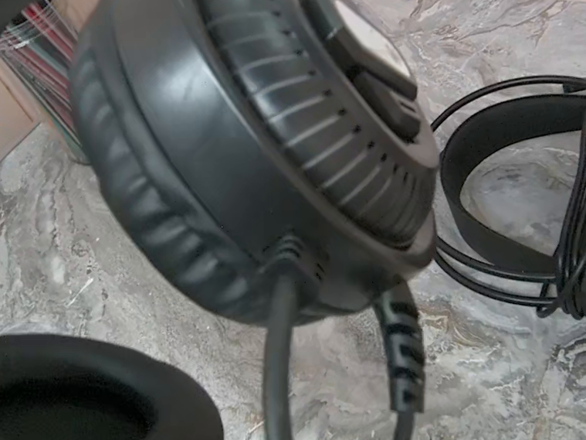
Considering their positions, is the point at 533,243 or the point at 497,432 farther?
the point at 533,243

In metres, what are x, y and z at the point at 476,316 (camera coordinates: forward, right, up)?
(0.350, 0.125, -0.062)

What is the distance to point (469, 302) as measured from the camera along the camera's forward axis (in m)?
0.357

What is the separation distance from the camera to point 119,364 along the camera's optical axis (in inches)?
7.49

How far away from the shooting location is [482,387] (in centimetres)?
32.3

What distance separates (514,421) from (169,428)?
22.9 cm

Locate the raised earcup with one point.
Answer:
(244,127)

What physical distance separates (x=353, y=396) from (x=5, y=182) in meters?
0.443

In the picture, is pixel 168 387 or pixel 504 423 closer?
pixel 168 387

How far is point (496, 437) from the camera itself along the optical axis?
304 mm

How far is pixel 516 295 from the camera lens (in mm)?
328

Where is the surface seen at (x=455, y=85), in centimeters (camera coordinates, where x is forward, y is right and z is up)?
(48.5, 15.4, 11.9)

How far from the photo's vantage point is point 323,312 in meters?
0.104

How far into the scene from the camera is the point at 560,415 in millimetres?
302

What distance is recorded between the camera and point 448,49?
517mm

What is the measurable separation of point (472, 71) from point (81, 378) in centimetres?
43.1

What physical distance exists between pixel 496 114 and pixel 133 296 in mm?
319
